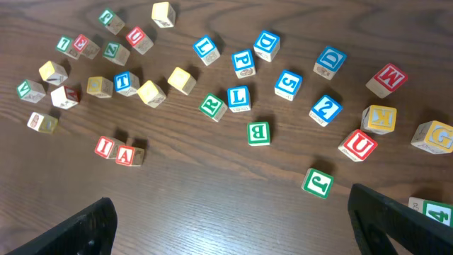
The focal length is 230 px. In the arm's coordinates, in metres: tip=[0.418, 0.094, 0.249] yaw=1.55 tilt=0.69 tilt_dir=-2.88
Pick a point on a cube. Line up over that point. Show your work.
Cube: at (330, 59)
Where the gripper would land: (263, 189)
Offset right in the picture ≈ 0.101 m
Offset up in the picture ≈ 0.176 m
Picture right, in the arm's axes = (cos(yaw), sin(yaw)) = (cos(1.55), sin(1.55)) = (0.021, 1.000)
Picture up, in the arm's axes = (-sin(yaw), cos(yaw)) = (-1.000, 0.021)
Move = offset right × picture right + offset up × picture up = 0.101 × (0.021, 1.000) + 0.176 × (-1.000, 0.021) = (-0.174, 0.105) m
Target = tip + move = (0.418, 0.094) + (-0.174, 0.105) = (0.244, 0.199) m
Length of the move = √((-0.174)² + 0.105²) = 0.203 m
Lined up before moving (within 0.02 m)? 0.203 ≥ 0.02, so no
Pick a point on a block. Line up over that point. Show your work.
Block: at (433, 137)
Where the gripper would land: (263, 189)
Offset right in the picture ≈ 0.207 m
Offset up in the picture ≈ 0.065 m
Picture right, in the arm's axes = (cos(yaw), sin(yaw)) = (cos(1.55), sin(1.55)) = (0.021, 1.000)
Picture up, in the arm's axes = (-sin(yaw), cos(yaw)) = (-1.000, 0.021)
Move = offset right × picture right + offset up × picture up = 0.207 × (0.021, 1.000) + 0.065 × (-1.000, 0.021) = (-0.061, 0.208) m
Target = tip + move = (0.418, 0.094) + (-0.061, 0.208) = (0.357, 0.302) m
Length of the move = √((-0.061)² + 0.208²) = 0.217 m
Lined up before moving (within 0.02 m)? 0.217 ≥ 0.02, so no
